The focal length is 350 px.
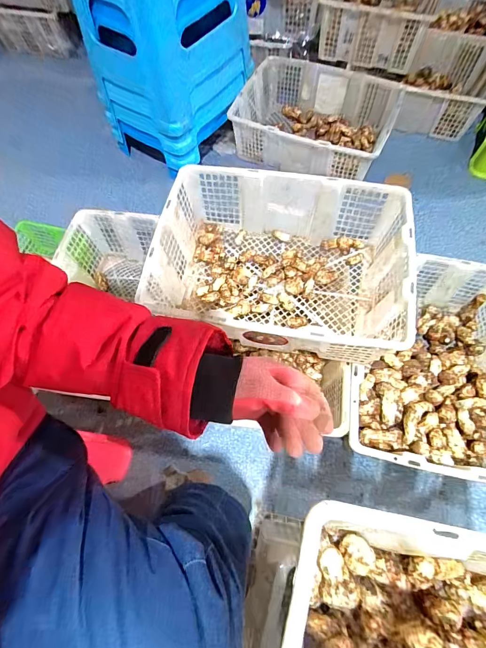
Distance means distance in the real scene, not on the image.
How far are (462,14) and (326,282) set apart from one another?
1.46 metres

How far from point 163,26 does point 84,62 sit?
0.80 m

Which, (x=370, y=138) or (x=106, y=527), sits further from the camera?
(x=370, y=138)

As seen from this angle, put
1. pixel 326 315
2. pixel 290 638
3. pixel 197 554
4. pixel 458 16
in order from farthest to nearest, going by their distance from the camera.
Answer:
pixel 458 16 → pixel 326 315 → pixel 197 554 → pixel 290 638

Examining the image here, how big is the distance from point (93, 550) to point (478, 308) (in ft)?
3.09

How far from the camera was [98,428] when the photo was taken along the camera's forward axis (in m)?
0.81

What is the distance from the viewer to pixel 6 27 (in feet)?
4.57

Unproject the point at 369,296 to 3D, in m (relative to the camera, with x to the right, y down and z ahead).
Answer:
(0.275, -0.061, 0.750)

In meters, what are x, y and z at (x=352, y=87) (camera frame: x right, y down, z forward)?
(0.373, -0.802, 1.173)

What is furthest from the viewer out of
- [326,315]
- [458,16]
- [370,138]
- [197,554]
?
[458,16]

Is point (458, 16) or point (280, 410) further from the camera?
point (458, 16)

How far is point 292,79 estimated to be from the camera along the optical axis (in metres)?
1.19

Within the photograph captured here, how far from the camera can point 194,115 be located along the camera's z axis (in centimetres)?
100.7

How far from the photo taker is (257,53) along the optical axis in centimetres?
129.6

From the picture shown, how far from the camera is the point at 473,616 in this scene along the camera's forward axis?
391mm

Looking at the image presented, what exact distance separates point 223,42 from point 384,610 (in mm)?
1276

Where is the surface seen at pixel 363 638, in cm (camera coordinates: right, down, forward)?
(13.2, 34.3, 37.7)

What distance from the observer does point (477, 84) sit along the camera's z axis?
3.998ft

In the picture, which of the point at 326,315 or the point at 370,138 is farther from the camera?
the point at 370,138

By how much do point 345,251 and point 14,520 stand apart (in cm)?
74.4

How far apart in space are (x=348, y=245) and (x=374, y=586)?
0.63 metres

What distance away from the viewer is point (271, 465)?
2.532 feet

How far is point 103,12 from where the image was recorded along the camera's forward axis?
2.695 ft
